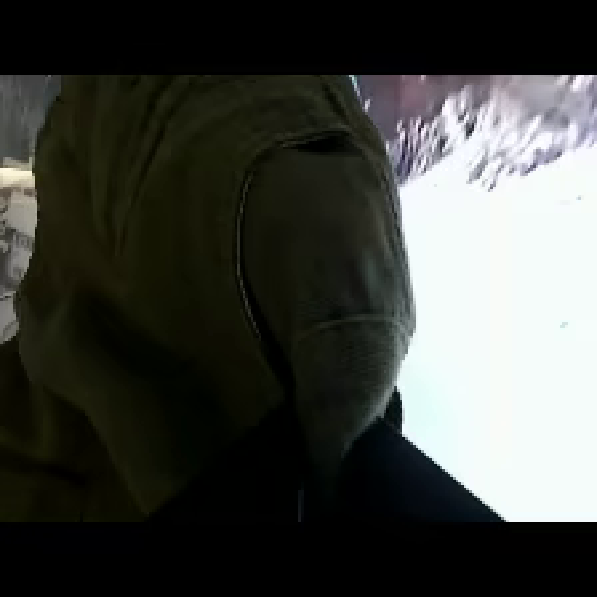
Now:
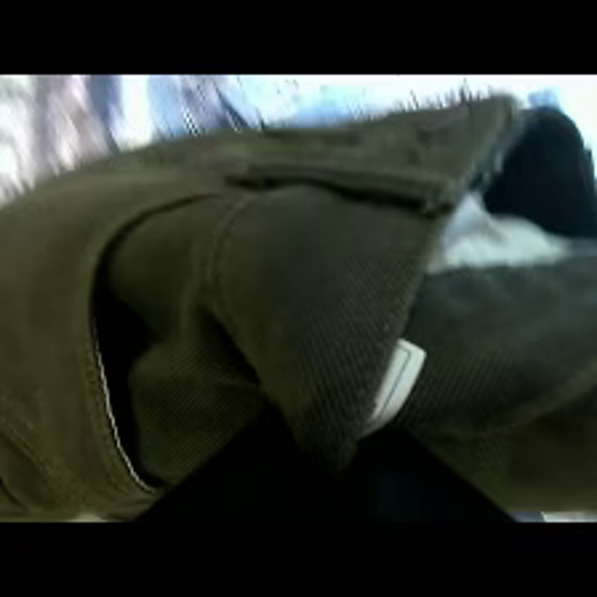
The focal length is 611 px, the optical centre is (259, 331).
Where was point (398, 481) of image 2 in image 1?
on the gripper
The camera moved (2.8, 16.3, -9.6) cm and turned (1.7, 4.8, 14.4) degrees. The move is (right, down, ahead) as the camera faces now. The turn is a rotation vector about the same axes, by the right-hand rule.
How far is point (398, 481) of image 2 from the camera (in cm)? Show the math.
Same point in image 1: it moves with the camera, so can't triangulate
Depth: about 11.1 cm
